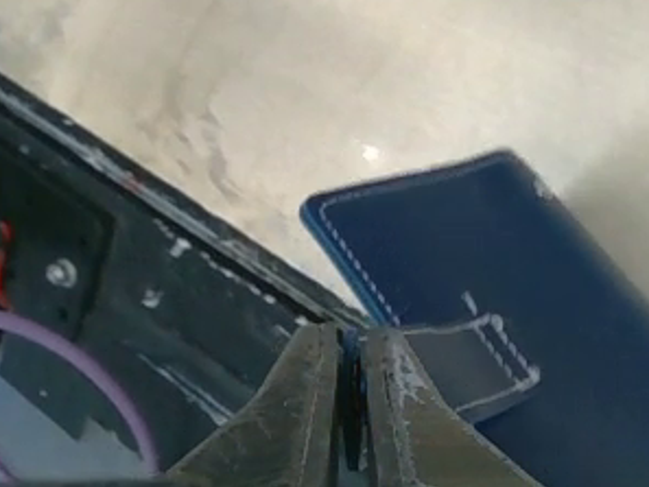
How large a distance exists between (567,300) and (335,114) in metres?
0.151

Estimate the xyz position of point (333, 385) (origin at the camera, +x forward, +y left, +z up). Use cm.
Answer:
(11.3, -0.1, -1.7)

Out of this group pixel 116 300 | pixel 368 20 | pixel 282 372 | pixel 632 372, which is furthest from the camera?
pixel 116 300

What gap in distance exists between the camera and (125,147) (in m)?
0.442

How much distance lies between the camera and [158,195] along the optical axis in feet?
1.425

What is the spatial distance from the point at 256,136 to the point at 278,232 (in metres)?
0.041

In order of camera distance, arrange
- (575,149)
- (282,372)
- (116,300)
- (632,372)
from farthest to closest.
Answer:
(116,300) > (575,149) > (632,372) > (282,372)

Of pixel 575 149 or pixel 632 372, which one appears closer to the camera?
pixel 632 372

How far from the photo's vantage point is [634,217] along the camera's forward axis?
31.2cm

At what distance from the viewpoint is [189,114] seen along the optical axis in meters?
0.416

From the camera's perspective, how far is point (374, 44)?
0.357 metres

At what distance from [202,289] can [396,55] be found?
141 mm

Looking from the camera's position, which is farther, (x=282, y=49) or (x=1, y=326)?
(x=1, y=326)

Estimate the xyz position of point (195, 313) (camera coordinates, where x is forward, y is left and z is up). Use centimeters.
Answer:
(42.9, 5.7, -3.1)

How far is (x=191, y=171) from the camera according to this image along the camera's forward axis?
421 mm

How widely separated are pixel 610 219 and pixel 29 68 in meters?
0.298

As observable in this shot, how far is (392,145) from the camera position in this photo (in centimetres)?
36.0

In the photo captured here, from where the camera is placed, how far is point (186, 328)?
0.433m

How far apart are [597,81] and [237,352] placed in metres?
0.195

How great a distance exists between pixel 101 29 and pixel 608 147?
0.244m

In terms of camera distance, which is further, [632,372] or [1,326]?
[1,326]

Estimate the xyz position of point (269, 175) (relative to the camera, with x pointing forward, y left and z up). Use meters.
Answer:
(0.397, 0.022, 0.029)

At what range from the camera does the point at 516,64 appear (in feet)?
1.069
